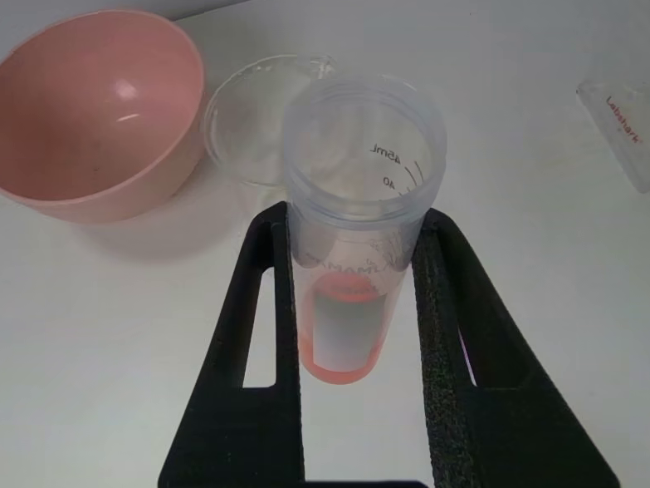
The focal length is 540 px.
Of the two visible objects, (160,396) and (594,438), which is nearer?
(594,438)

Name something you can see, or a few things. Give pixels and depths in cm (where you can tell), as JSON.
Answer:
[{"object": "beaker", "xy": [253, 124]}, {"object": "tube", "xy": [353, 278], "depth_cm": 11.9}]

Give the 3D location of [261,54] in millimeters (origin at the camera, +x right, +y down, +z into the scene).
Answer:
(-50, -150, 423)

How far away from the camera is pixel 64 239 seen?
1.222ft

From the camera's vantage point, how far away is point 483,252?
0.34 m

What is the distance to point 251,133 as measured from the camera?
0.39 m

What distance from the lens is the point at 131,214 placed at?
329 millimetres

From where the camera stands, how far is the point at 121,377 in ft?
1.07

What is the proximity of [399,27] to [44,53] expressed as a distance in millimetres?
260

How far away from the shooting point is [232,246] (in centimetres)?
35.8

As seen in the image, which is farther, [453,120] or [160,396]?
[453,120]

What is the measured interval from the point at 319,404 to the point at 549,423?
24.6cm

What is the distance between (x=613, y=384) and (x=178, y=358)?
9.82 inches

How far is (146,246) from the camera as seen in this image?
364 mm

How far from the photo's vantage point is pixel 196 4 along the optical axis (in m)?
0.44

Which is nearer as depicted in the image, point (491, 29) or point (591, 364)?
point (591, 364)

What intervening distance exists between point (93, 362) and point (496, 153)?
296 millimetres

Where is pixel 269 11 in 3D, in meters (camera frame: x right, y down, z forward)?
(-0.047, -0.193, 0.441)
